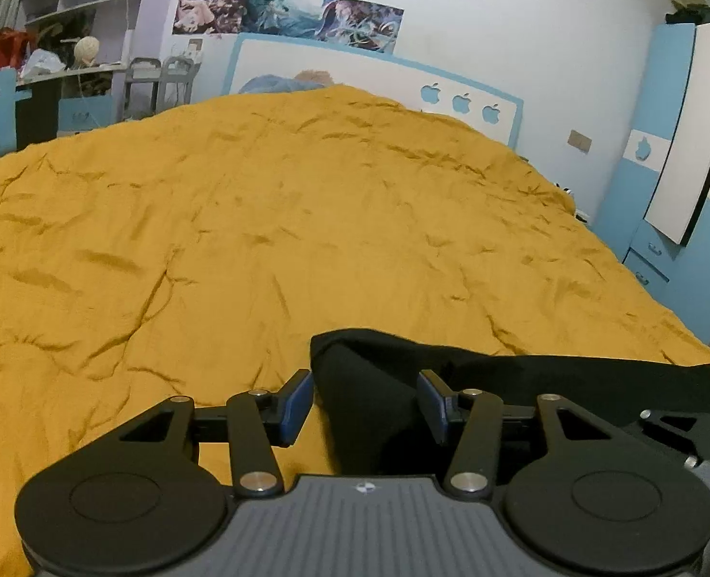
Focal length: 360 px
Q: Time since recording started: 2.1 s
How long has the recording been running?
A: The recording has been running for 2.1 s.
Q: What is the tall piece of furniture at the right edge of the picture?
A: It is a blue and white cabinet that looks like a wardrobe.
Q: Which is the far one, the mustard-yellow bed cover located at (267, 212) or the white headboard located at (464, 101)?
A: white headboard
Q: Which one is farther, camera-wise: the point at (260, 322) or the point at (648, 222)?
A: point at (648, 222)
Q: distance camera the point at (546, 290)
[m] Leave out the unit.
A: 0.48
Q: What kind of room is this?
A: A bedroom
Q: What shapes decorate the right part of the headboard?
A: It has a row of three blue apple shapes.
